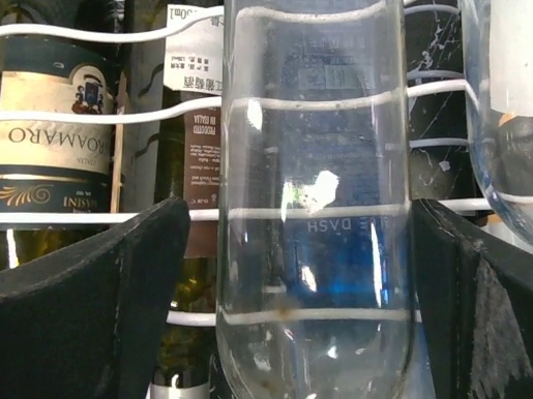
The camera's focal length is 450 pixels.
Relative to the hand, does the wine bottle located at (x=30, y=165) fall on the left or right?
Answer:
Left.
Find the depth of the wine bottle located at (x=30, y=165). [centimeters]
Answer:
I'd say 22 cm.
